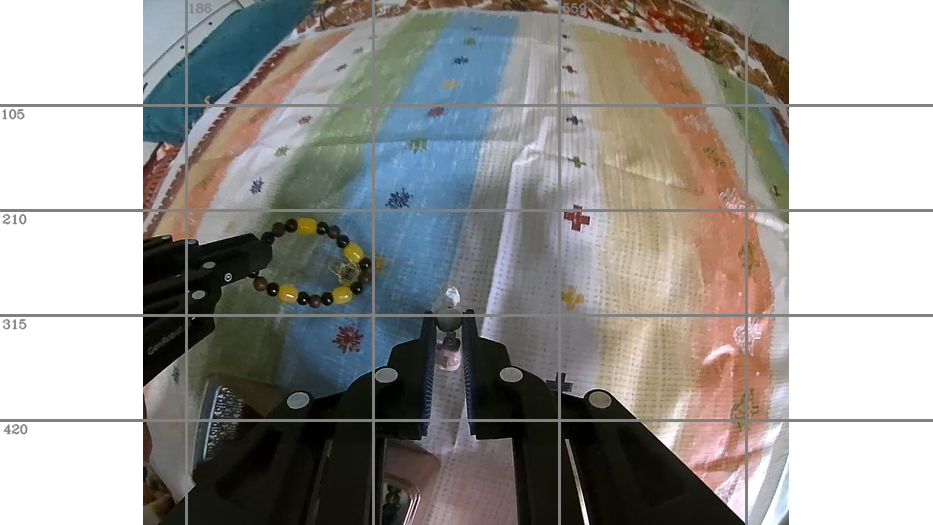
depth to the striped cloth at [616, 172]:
21.0 cm.
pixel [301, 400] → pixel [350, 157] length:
25.0 cm.
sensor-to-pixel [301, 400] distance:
6.2 cm.
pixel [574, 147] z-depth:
22.4 cm.
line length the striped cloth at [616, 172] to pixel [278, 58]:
74.5 cm.
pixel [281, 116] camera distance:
31.0 cm.
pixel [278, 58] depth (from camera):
44.1 cm.
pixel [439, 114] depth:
26.3 cm.
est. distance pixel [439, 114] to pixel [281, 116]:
25.2 cm.
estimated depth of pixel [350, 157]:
25.5 cm.
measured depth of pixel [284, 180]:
25.5 cm.
